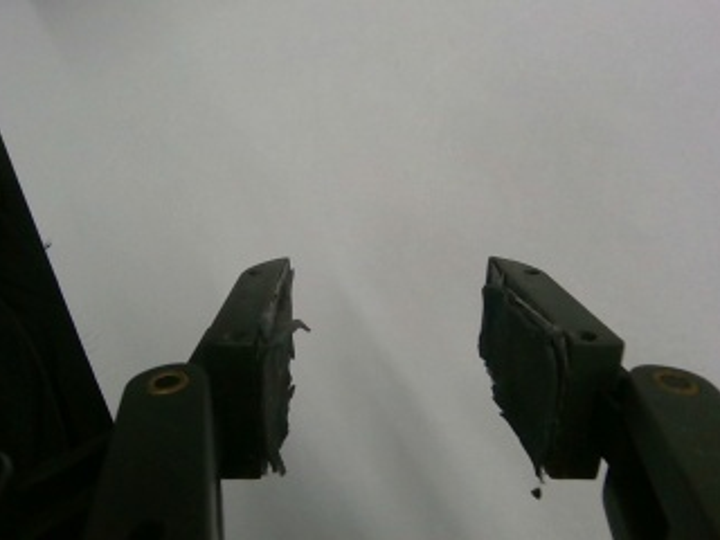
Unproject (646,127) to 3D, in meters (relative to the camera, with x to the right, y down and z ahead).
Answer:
(0.114, -0.057, 0.196)

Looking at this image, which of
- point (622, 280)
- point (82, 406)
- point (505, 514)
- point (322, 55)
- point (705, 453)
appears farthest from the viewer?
point (82, 406)

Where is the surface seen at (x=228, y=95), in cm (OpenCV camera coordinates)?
(-6.0, -7.9, 21.9)

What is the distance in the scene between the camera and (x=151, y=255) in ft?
0.637

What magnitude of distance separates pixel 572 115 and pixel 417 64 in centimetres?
6.9

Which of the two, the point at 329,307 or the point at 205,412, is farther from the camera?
the point at 329,307

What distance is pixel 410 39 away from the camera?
0.222 meters

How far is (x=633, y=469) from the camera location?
66 millimetres

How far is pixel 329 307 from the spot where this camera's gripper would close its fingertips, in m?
0.070

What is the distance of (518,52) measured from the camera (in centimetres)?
21.4

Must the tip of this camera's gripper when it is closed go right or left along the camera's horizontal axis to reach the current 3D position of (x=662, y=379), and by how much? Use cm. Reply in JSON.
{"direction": "right", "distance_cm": 3.7}

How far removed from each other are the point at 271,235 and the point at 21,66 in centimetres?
16.3

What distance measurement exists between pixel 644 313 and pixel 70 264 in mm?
219

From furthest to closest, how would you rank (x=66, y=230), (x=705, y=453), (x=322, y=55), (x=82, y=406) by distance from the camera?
1. (x=82, y=406)
2. (x=322, y=55)
3. (x=66, y=230)
4. (x=705, y=453)

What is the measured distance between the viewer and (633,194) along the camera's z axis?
18.6 centimetres

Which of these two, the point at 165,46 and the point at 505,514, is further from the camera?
the point at 165,46

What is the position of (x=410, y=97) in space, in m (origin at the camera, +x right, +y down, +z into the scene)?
(0.022, -0.074, 0.210)

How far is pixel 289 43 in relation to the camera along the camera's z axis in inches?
8.94

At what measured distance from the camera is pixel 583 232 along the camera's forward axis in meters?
0.182

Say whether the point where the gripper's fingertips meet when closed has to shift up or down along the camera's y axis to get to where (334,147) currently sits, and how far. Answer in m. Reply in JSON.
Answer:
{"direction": "up", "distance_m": 0.060}

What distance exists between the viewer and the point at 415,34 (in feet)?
0.730

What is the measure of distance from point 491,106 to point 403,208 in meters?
0.060

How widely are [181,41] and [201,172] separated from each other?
76 millimetres

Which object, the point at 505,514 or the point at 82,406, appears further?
the point at 82,406

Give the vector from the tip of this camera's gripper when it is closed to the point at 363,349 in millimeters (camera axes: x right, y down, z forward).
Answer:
(-5, 20, 61)

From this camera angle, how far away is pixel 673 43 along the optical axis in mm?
208

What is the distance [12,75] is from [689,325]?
31.2 centimetres
